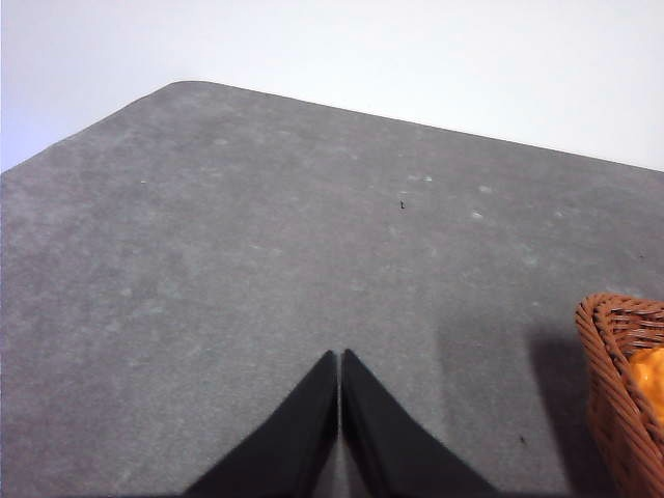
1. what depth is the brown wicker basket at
Close to 204 mm.
